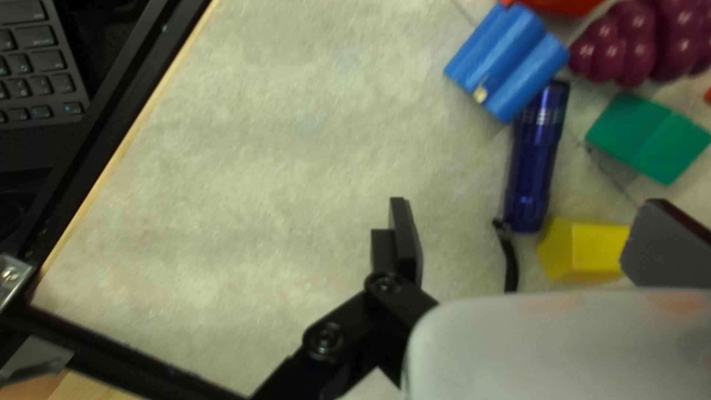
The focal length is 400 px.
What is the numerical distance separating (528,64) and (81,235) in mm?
265

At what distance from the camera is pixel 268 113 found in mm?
215

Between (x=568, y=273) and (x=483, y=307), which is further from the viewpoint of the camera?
(x=568, y=273)

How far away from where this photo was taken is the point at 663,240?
132mm

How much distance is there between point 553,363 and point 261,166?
0.19m

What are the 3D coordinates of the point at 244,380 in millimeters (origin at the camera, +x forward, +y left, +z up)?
(312, 88, -142)

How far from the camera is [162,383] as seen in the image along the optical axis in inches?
11.23

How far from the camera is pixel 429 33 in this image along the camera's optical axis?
202 millimetres

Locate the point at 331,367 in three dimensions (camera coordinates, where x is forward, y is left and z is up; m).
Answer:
(0.092, 0.006, -0.039)

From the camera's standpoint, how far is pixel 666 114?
7.61 inches

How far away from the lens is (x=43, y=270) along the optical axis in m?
0.25

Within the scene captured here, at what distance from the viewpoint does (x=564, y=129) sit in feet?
0.76

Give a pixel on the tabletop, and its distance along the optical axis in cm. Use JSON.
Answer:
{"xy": [222, 185], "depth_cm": 23.2}

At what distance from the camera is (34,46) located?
13.06 inches

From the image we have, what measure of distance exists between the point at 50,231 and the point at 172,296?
0.08 meters

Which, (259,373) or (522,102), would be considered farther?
(259,373)

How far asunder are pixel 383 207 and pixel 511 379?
18.5cm

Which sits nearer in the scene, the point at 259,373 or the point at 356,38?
the point at 356,38
